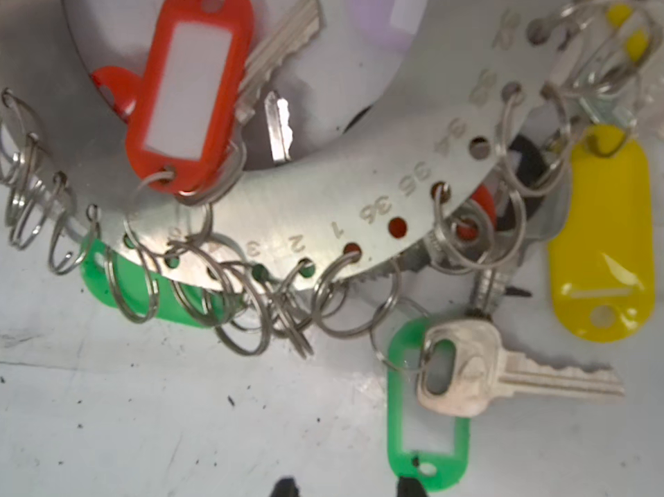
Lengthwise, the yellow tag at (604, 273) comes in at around 49 mm.
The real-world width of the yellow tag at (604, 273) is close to 21 mm.
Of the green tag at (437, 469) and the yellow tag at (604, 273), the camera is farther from the green tag.
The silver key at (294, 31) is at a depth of 110 mm.
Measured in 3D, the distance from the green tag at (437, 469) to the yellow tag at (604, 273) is 68 mm.
